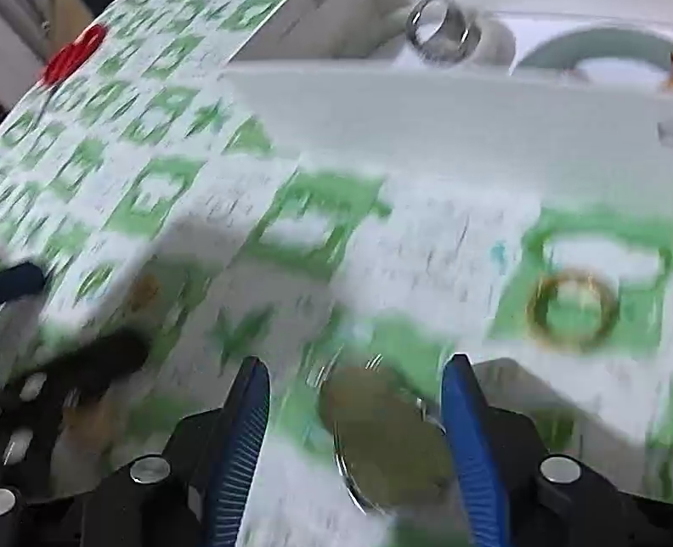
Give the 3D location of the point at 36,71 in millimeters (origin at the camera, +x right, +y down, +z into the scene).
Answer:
(-1585, -1027, 2258)

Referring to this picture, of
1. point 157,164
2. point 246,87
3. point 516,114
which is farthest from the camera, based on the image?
point 157,164

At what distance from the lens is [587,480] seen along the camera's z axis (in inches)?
2.72

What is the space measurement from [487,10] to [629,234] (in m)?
0.125

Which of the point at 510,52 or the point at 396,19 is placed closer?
the point at 510,52

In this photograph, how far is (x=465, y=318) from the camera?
0.134 m

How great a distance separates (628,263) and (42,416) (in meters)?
0.168

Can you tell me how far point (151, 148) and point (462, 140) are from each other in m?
0.177

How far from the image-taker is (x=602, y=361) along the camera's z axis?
0.364 feet

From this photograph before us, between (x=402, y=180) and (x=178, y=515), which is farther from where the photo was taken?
(x=402, y=180)

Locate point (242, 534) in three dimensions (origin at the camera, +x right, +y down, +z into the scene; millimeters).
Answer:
(-25, 69, 125)

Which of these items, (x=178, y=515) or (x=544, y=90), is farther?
(x=544, y=90)

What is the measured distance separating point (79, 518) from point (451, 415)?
0.074 m

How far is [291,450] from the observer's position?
13.4 cm

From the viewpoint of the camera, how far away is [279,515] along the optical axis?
0.124m

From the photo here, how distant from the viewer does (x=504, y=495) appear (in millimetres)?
70

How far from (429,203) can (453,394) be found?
7.1 cm

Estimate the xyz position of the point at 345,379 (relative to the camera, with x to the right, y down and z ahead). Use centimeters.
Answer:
(0.2, 2.7, 12.9)

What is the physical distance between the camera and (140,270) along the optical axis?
0.204 metres

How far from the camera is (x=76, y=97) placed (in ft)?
1.209

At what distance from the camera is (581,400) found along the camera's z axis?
109 millimetres

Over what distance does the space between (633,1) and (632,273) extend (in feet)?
0.365

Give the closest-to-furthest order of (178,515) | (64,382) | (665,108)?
1. (178,515)
2. (665,108)
3. (64,382)
